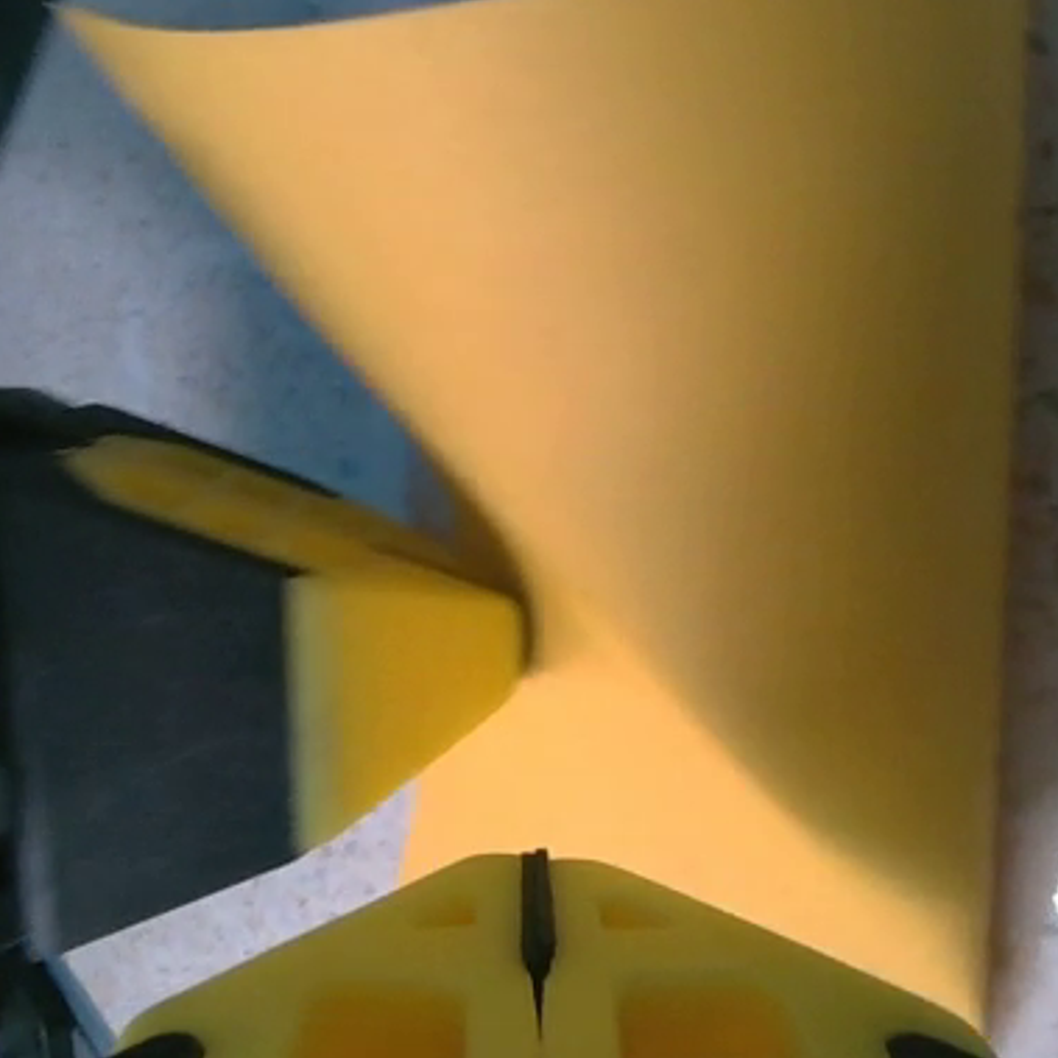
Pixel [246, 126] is 1.9 inches above the table.
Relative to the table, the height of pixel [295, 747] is 1.6 inches.
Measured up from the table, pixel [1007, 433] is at 0.0 inches.
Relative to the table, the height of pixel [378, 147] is 1.7 inches.
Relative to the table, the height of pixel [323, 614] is 1.4 inches.
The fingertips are 1.7 inches off the table.
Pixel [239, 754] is 1.8 inches above the table.
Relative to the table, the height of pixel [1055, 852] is 0.0 inches.
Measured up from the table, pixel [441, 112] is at 1.6 inches.
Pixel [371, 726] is 1.2 inches above the table.
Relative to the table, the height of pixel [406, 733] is 1.0 inches.
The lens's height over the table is 3.8 inches.
